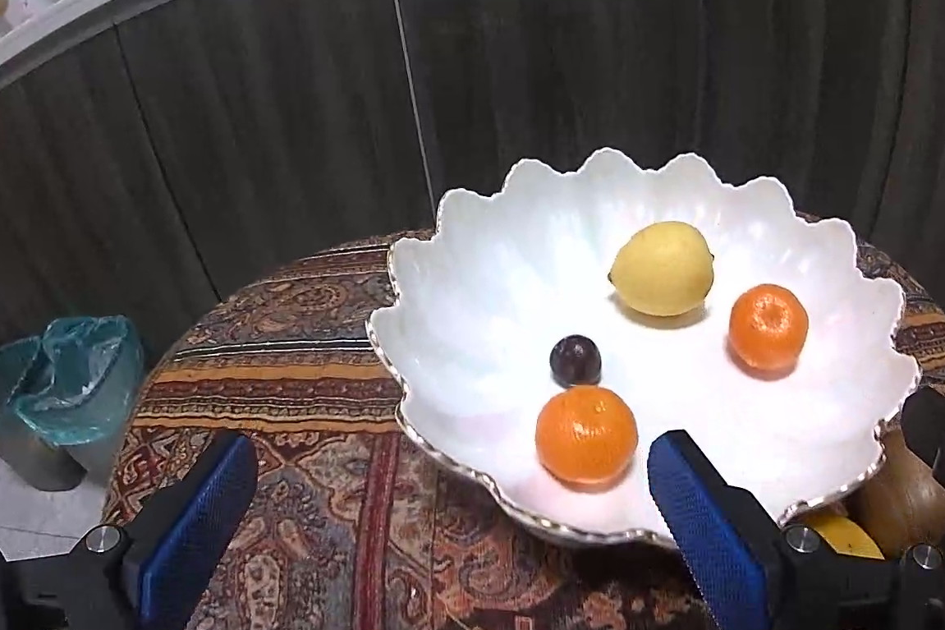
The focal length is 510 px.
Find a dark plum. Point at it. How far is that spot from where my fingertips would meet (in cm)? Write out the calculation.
Where the fingertips would meet: at (452, 424), depth ≈ 13.1 cm
Dark plum: at (574, 360), depth ≈ 25.4 cm
Forward = object depth − fingertip depth = 25.4 − 13.1 = 12.3 cm
Right of the fingertips ≈ 6.2 cm
Down from the fingertips ≈ 0.0 cm
Straight-line distance = √(forward² + right² + down²) = √(12.3² + 6.2² + 0.0²) = 13.8 cm
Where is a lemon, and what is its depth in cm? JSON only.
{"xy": [661, 274], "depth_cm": 27.0}
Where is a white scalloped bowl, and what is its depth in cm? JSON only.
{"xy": [510, 274], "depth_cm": 32.9}
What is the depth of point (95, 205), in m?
0.688
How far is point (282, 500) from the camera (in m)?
0.232
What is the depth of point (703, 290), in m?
0.265
